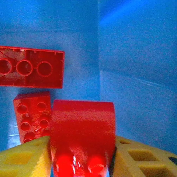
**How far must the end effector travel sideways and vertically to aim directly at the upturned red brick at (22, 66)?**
Just 1.9 in left and 1.4 in up.

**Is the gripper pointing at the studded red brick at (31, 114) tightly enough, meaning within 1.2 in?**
no

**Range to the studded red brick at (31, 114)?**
Roughly 5.3 in.

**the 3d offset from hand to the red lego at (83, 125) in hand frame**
Go 0.1 in right, 1.0 in up and 0.4 in back.

